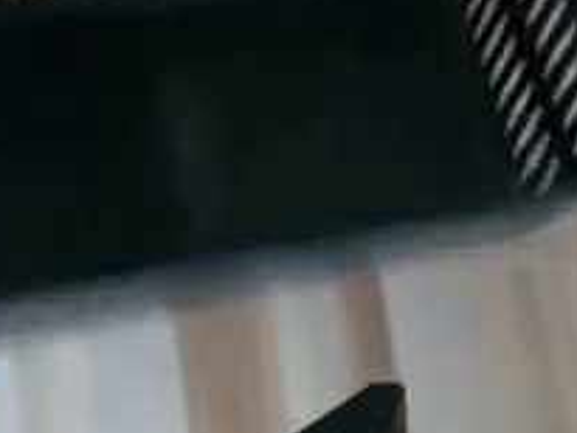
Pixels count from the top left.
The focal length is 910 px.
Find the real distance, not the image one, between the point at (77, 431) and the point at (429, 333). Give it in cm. 15.2 cm
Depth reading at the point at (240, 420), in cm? 36.4 cm
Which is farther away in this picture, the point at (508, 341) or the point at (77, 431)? the point at (77, 431)
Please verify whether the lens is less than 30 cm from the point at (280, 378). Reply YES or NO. NO
